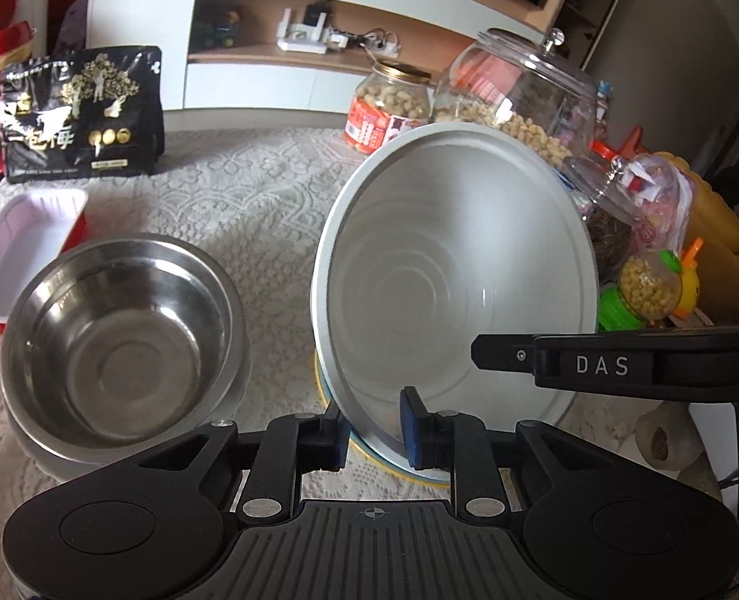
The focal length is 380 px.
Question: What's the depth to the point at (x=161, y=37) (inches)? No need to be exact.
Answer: 42in

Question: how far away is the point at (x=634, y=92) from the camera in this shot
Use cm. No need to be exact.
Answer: 229cm

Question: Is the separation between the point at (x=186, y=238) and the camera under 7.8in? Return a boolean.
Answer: false

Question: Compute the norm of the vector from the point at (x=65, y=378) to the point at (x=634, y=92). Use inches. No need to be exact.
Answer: 147in

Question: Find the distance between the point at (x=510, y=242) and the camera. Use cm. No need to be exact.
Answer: 17cm

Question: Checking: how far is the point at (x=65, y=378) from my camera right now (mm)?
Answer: 195mm

